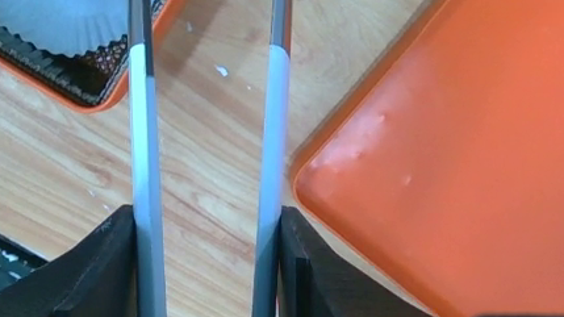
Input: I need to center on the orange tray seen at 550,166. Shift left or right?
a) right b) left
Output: a)
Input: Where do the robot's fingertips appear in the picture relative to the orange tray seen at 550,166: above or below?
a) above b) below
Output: b)
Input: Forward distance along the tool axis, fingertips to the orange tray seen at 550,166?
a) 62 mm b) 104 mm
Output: b)
